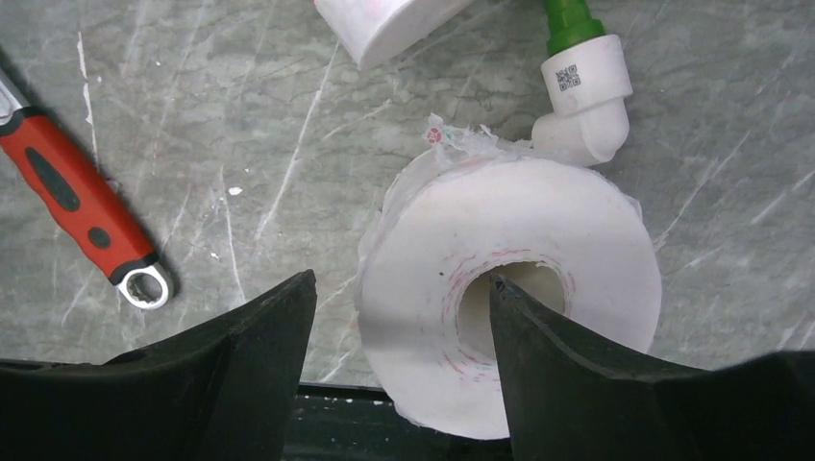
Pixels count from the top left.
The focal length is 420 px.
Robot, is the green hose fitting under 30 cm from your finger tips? Yes
